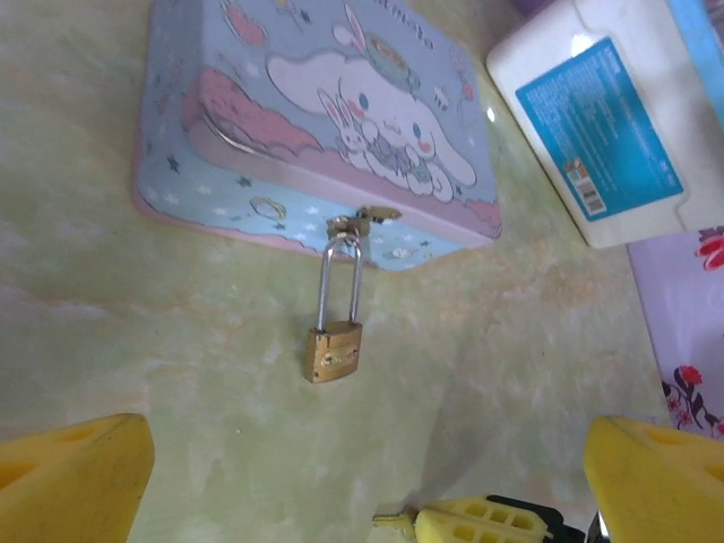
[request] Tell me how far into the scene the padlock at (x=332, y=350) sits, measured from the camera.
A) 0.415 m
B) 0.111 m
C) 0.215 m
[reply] C
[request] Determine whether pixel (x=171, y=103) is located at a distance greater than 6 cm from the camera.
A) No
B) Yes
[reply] B
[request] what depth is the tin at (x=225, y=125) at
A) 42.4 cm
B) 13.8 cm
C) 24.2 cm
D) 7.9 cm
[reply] B
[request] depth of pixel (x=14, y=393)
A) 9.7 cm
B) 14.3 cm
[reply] B
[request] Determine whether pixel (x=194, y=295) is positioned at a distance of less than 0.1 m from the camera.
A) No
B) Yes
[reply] A
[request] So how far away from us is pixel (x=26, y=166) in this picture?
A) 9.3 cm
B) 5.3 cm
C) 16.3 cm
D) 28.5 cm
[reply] C
